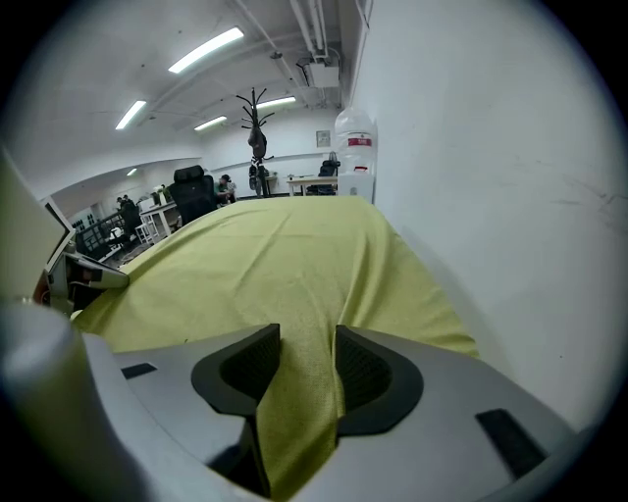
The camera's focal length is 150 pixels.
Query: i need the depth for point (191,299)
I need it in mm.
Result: 139 mm
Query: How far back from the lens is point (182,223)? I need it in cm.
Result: 129.5 cm
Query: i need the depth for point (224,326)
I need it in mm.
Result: 116 mm
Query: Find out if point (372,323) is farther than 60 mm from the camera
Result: yes
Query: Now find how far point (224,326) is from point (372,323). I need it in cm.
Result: 13.0 cm
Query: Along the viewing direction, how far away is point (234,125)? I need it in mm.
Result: 3996 mm
